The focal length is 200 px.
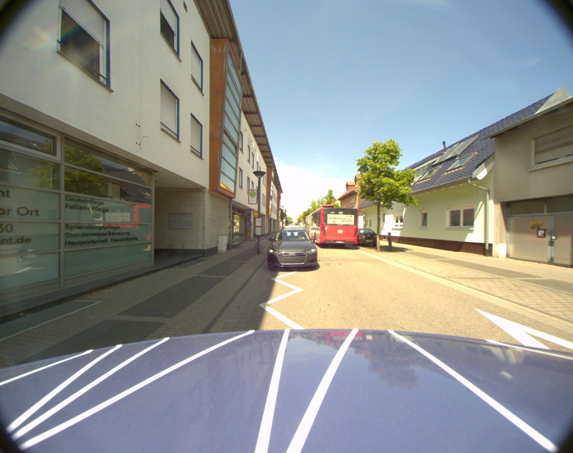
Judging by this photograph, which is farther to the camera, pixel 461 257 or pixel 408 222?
pixel 408 222

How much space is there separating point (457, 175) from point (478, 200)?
6.02 ft

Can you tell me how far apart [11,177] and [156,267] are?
407 centimetres

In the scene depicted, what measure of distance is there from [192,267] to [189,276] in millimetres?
1396

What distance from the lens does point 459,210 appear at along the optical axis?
40.0ft

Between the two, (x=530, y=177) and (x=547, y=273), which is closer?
(x=547, y=273)

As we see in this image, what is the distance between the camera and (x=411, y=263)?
927 centimetres

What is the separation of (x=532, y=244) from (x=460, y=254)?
3115 mm

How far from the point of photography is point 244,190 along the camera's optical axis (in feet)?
52.7

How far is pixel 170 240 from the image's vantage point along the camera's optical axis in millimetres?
9103

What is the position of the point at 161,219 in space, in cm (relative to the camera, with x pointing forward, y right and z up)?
(909, -572, 44)

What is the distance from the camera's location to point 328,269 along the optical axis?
770cm

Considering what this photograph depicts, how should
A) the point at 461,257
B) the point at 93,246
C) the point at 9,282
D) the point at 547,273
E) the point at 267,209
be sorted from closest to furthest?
the point at 9,282
the point at 93,246
the point at 547,273
the point at 461,257
the point at 267,209

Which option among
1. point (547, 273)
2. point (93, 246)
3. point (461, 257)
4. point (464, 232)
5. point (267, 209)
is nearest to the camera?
point (93, 246)

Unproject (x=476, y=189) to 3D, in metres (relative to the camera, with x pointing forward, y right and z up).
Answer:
(10.20, 9.60, 2.00)

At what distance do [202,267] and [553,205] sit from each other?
1408 cm

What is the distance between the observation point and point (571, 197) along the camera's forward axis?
7491mm

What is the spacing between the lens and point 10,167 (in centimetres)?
342

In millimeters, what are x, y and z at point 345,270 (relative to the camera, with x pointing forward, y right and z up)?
(7490, 2171, -1548)

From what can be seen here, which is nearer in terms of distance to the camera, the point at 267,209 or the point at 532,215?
the point at 532,215

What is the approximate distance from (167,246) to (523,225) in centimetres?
1624

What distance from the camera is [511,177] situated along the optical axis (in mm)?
9210

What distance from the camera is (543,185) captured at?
26.5 feet
